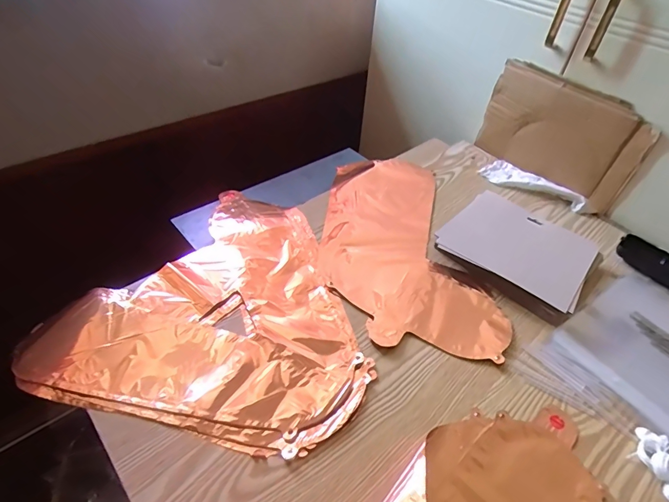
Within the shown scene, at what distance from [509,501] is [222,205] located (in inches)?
22.17

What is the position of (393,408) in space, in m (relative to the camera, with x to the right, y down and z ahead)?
(0.065, 0.174, 0.447)

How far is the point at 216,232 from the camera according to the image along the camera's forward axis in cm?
61.5

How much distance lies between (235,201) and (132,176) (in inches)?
13.37

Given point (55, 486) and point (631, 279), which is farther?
point (55, 486)

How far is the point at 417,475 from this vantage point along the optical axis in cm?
37.2

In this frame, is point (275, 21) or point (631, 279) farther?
point (275, 21)

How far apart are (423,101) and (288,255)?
2.481ft

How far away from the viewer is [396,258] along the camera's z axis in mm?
614

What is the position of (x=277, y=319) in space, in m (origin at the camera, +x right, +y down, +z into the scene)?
(-0.073, 0.088, 0.516)

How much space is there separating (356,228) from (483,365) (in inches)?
11.23

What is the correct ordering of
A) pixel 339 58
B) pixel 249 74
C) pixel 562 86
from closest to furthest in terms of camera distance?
pixel 562 86 < pixel 249 74 < pixel 339 58

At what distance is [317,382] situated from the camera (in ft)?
1.476

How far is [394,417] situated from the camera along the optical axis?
1.444 feet

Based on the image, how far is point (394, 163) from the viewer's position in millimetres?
797

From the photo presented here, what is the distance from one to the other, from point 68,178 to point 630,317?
962 mm

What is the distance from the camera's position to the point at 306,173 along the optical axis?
2.676 feet

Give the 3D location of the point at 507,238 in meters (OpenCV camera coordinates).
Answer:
(0.271, -0.019, 0.635)

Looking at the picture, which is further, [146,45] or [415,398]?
[146,45]

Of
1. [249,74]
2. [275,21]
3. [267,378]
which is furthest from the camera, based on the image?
[249,74]

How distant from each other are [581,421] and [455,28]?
3.129 ft

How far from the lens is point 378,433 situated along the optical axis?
1.401 ft

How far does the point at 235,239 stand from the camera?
607mm
